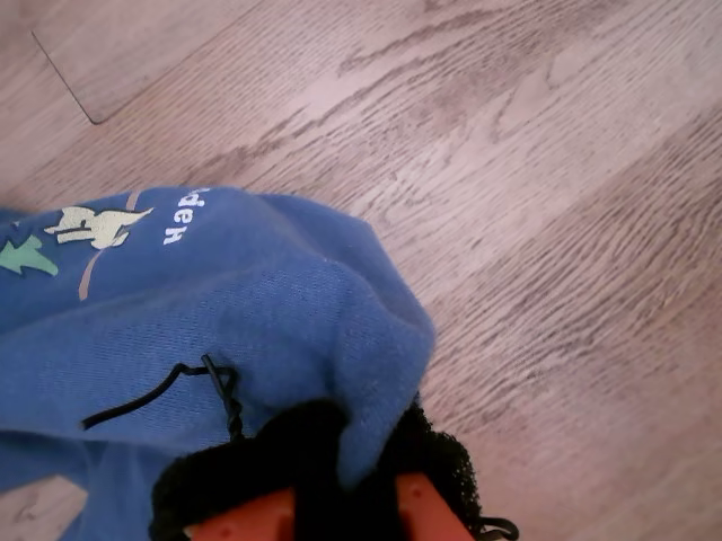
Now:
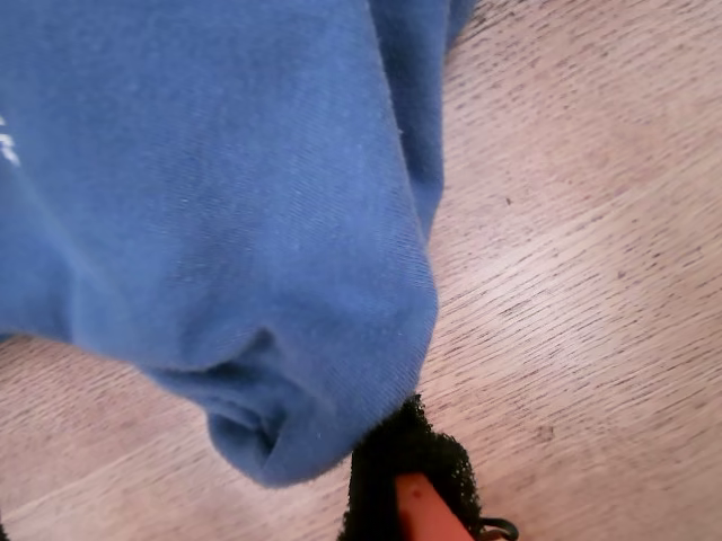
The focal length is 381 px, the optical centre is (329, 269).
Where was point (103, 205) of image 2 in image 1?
out of view
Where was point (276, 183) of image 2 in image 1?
out of view
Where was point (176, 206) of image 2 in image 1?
out of view
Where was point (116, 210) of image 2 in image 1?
out of view
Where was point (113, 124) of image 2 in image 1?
out of view
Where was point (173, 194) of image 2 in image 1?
out of view
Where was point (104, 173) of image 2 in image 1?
out of view
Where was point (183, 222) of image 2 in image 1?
out of view
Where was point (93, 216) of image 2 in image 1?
out of view
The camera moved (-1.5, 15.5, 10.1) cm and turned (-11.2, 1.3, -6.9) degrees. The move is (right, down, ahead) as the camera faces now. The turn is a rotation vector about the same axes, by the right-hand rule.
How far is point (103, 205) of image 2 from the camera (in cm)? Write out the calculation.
Same point in image 1: out of view, so can't triangulate
Depth by eye ≈ 10.0 cm
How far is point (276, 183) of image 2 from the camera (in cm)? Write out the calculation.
Same point in image 1: out of view, so can't triangulate
Depth by eye ≈ 9.7 cm
